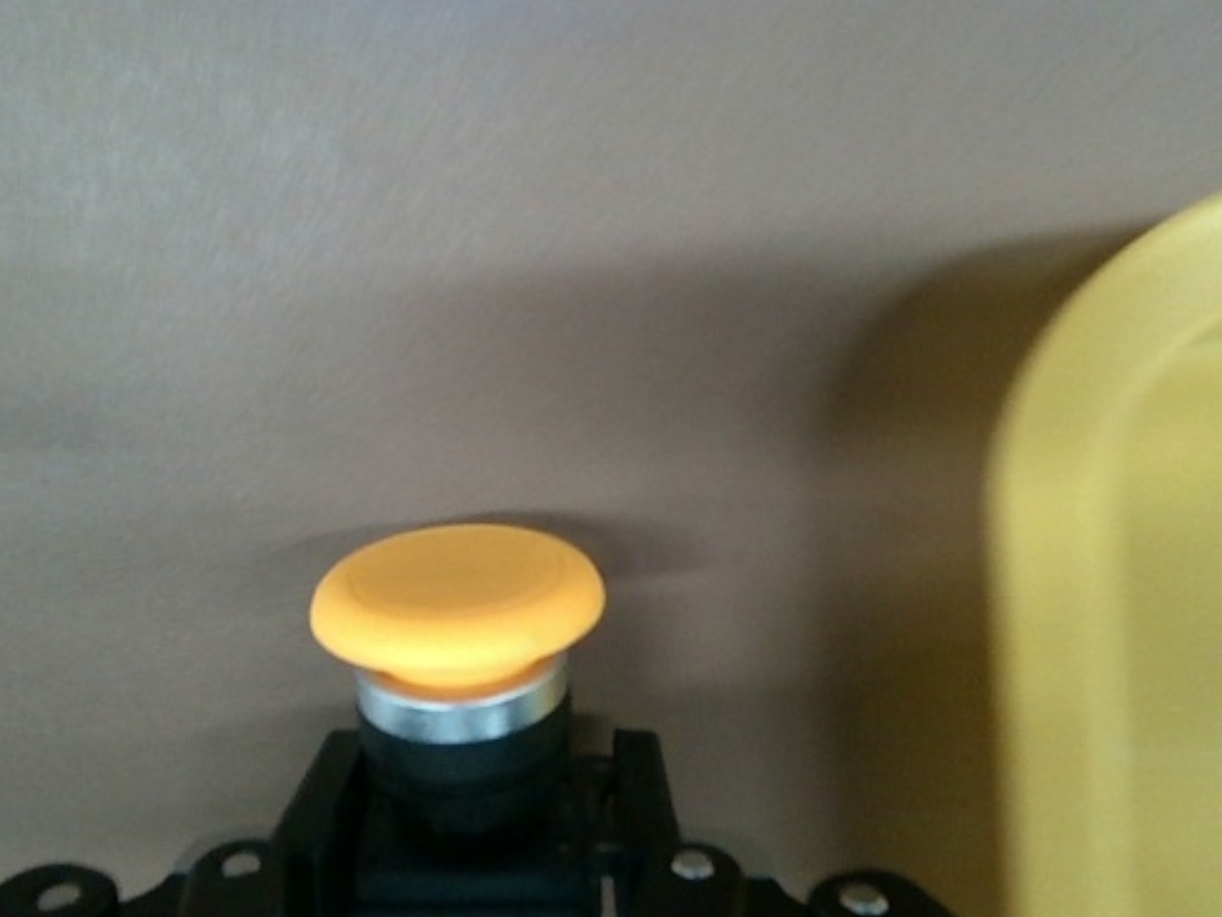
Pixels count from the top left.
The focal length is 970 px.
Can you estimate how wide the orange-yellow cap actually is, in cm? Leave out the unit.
4.0

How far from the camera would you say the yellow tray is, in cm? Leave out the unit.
14.9

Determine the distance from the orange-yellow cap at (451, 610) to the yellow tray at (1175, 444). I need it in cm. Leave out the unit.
11.4

